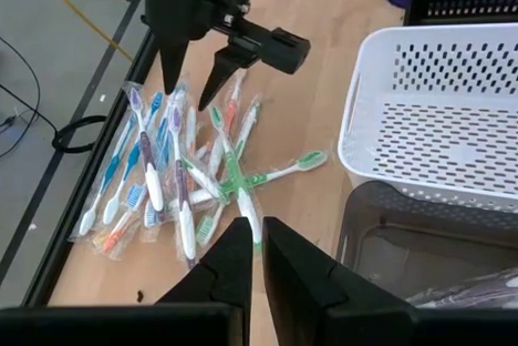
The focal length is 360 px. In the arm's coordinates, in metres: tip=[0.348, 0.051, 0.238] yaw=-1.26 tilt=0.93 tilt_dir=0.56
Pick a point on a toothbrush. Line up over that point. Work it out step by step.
Toothbrush: pixel (89, 217)
Spot straight below the gripper: (319, 325)
Error right in the image: about -0.250 m
Error up in the image: about 0.127 m
Image right, in the arm's axes = (cos(yaw), sin(yaw)) = (cos(-1.26), sin(-1.26)) = (0.306, -0.952)
Image up, in the arm's axes = (-sin(yaw), cos(yaw)) = (0.952, 0.306)
Move = error right * image right + error up * image up = -0.250 * (0.306, -0.952) + 0.127 * (0.952, 0.306) = (0.044, 0.277) m
New position = tip + move = (0.348, 0.051) + (0.044, 0.277) = (0.392, 0.328) m
Length of the move = sqrt(0.044^2 + 0.277^2) = 0.280 m
Lined up to begin with (within 0.02 m)? 0.280 >= 0.02, so no
